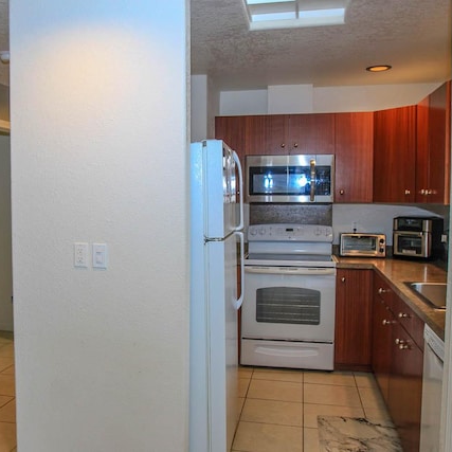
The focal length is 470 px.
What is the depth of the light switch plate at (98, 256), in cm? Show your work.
Endpoints: (99, 243), (100, 268)
Actual size ~ 11.8 cm
Size in pixels = sqrt((100 - 99)**2 + (268 - 243)**2) = 25 px
Distance from the camera = focal length * actual size / size in pixels = 470 * 11.8 / 25 = 221.8 cm
